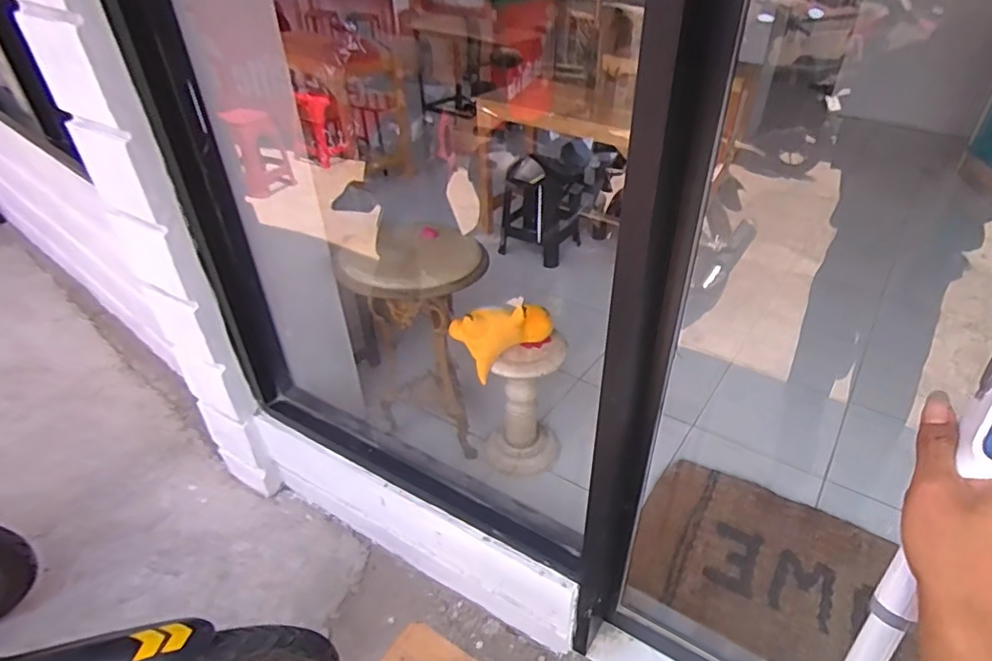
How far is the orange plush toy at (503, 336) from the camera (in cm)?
166.8
